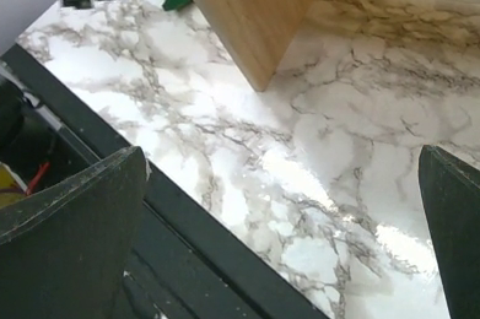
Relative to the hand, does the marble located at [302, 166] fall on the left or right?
right

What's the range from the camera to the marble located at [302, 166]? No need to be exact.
0.51 m

